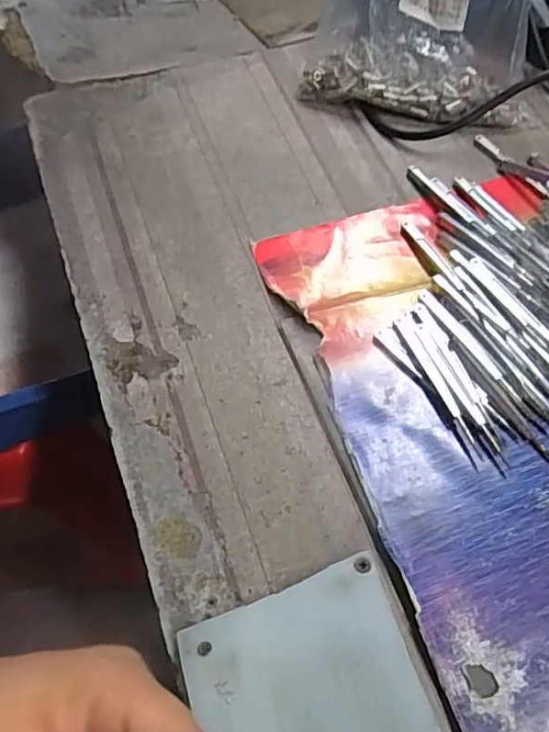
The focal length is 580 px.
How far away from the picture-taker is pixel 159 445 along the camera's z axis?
305 millimetres

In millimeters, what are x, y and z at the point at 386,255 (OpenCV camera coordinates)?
(72, -67, 362)

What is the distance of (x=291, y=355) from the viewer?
0.329 meters

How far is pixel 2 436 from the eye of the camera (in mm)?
479

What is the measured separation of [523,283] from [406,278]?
0.069 meters

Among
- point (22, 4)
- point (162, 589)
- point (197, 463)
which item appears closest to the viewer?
point (162, 589)

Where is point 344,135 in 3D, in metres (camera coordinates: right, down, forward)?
(0.052, -0.160, 0.422)

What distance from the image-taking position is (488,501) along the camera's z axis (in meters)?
0.274

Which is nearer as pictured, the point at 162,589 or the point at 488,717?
the point at 488,717

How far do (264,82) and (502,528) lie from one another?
365 millimetres

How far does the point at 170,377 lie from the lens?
32.6 cm

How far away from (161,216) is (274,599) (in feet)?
0.824

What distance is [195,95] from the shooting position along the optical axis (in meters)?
0.448

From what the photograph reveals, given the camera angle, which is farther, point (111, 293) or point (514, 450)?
point (111, 293)

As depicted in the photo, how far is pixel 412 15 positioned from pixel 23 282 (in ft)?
1.308

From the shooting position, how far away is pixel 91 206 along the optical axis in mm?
393

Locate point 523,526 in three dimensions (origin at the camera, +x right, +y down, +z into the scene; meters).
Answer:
(0.124, 0.080, 0.266)

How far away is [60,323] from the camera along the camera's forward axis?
557 mm

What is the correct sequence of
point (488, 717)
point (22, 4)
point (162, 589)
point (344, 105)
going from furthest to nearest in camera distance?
point (22, 4), point (344, 105), point (162, 589), point (488, 717)

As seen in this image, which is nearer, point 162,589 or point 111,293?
point 162,589

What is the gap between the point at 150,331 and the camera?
34.3cm

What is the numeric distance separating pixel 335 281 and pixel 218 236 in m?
0.082

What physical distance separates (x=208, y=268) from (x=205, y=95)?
15.7 cm
